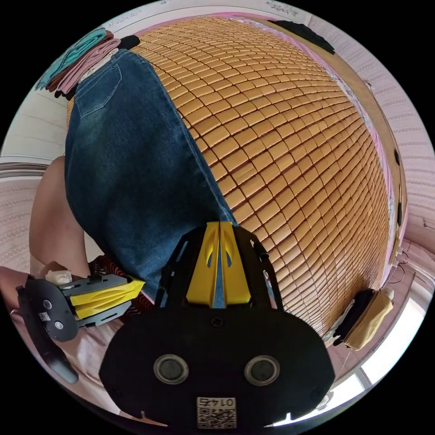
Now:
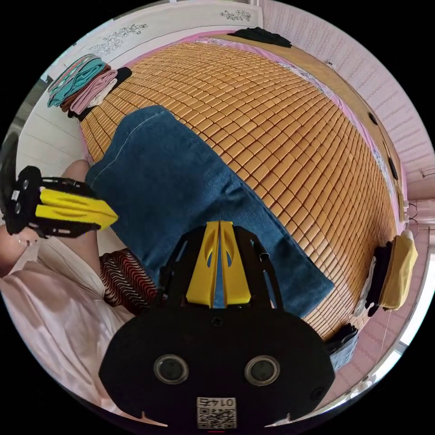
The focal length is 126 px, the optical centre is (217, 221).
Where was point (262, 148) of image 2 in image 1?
[292, 199]
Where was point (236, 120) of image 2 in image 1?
[271, 148]
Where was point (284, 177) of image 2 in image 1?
[303, 240]
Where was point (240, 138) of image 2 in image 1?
[271, 180]
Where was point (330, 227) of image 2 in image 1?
[325, 284]
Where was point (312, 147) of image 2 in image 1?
[341, 201]
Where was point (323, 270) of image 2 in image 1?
[305, 315]
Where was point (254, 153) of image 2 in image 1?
[281, 206]
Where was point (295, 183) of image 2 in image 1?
[311, 246]
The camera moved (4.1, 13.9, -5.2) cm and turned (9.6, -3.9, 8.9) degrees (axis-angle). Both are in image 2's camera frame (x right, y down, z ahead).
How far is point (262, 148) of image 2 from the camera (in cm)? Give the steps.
Same point in image 1: (292, 199)
Lens distortion: too large to triangulate
Depth by eye ≈ 25.2 cm
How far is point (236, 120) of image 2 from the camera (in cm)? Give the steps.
Same point in image 1: (271, 148)
Lens distortion: too large to triangulate
Depth by eye ≈ 25.0 cm
